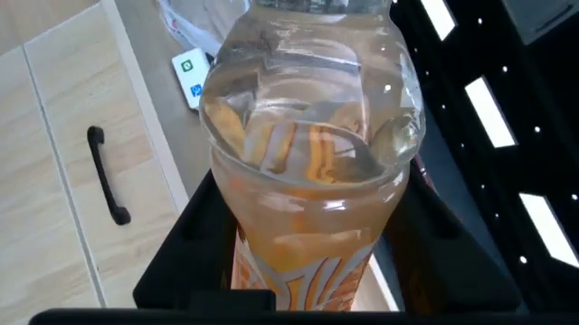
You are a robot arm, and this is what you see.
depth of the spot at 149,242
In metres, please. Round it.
0.37 metres.
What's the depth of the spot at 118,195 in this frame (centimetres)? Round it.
38 centimetres.
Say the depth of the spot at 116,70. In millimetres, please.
392 millimetres.
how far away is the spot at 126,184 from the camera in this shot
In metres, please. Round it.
0.38 metres.
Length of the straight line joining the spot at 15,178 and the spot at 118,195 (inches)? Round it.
7 inches.
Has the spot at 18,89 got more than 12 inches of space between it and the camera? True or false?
True.
